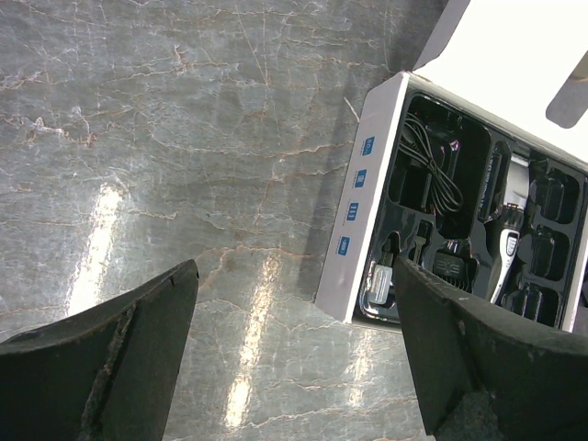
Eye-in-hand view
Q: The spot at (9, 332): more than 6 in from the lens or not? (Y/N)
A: Y
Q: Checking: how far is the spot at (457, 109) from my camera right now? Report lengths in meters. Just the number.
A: 0.315
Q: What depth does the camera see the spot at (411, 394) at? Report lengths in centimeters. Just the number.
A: 37.6
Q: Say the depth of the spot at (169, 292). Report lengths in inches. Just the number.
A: 4.5
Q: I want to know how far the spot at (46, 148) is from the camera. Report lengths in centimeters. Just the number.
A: 25.1
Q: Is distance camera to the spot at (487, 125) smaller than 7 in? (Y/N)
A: N
